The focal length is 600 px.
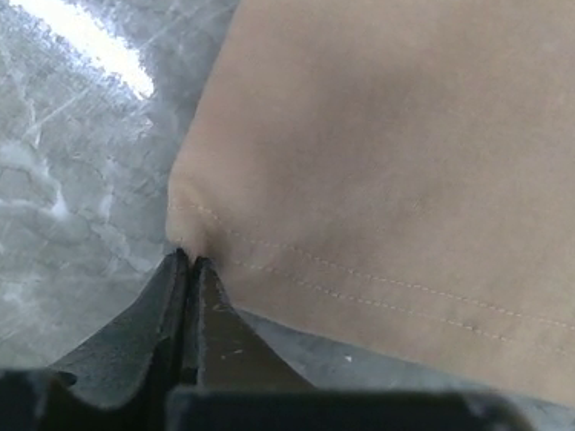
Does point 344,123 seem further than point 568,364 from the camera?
No

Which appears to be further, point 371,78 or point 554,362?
point 554,362

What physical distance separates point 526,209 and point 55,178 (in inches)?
4.42

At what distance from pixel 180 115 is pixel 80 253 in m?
0.045

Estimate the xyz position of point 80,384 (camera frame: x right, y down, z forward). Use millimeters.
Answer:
(-25, 21, 71)

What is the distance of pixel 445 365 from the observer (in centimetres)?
16.4

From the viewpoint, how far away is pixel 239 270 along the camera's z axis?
0.151 m

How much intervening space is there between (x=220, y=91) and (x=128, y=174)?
0.030 meters

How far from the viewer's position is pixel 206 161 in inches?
5.51

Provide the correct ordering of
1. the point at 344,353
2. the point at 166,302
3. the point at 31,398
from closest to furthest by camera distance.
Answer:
1. the point at 31,398
2. the point at 166,302
3. the point at 344,353

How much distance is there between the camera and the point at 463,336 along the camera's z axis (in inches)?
6.33

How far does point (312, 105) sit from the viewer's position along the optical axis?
13.5cm

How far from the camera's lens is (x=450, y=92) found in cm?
13.6

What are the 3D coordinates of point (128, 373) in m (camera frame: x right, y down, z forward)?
(-0.021, 0.020, 0.077)

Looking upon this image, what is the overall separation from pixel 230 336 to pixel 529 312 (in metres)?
0.095

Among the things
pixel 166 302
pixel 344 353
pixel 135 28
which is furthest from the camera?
pixel 344 353

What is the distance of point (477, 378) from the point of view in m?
0.166

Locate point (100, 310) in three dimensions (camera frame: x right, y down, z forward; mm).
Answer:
(-50, 25, 156)

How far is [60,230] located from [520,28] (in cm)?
11.6

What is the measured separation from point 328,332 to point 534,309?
51 millimetres

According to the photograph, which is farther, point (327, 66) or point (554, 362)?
point (554, 362)

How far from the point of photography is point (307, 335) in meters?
0.161

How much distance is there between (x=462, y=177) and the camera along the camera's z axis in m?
0.144
